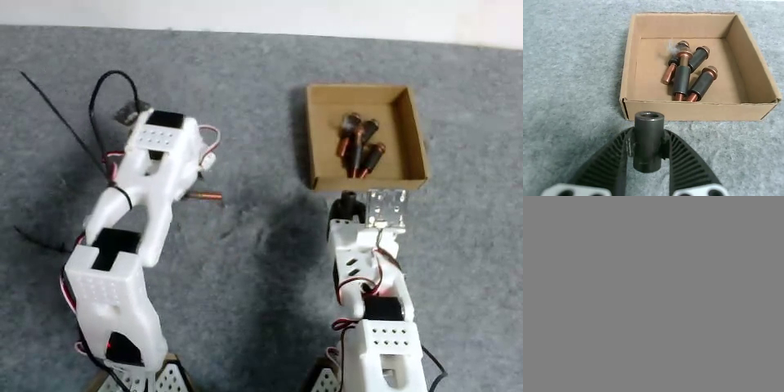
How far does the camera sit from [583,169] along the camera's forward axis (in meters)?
0.081

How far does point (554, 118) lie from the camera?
206mm

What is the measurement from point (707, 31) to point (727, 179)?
0.215m

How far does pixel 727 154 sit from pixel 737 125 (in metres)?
0.039

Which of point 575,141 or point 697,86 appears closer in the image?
point 575,141

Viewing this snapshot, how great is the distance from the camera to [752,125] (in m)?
0.206

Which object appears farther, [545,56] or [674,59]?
[545,56]

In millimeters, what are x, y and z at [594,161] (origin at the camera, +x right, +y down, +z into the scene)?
(-30, 30, 87)

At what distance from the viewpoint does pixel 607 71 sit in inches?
9.93

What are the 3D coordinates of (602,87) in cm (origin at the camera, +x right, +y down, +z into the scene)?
(-7.1, -1.4, 23.5)

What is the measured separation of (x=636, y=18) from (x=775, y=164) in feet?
0.811

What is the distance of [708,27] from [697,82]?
0.111 meters

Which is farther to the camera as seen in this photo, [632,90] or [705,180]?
[632,90]

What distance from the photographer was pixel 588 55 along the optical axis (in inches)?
10.74

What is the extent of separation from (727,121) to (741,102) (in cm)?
3.6

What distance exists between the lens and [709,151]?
186mm

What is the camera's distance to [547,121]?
20.4 cm

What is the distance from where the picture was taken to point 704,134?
198 millimetres

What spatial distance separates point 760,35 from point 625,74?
9.84 inches

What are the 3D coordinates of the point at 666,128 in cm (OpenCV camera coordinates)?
(0.9, 3.3, 20.1)

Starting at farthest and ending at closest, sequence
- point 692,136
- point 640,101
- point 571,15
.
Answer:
point 571,15 → point 692,136 → point 640,101

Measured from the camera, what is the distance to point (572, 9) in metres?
0.352

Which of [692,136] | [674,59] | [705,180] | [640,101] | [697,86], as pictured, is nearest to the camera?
[705,180]
